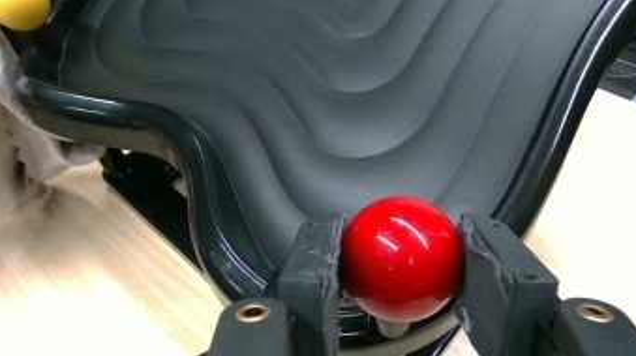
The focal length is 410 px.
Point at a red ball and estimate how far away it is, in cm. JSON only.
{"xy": [400, 257], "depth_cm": 8.9}
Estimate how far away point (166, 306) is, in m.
0.244
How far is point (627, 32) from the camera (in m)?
0.139
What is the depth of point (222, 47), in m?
0.207
